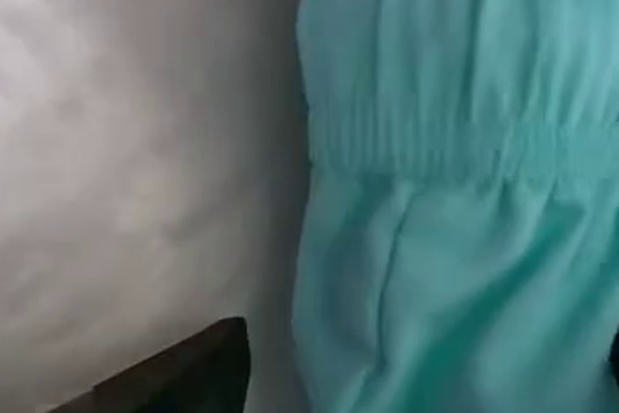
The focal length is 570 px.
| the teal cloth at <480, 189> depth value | 4.1 inches. |
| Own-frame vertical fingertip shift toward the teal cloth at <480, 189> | Up. |
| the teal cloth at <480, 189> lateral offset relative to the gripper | Right by 0.3 inches. |
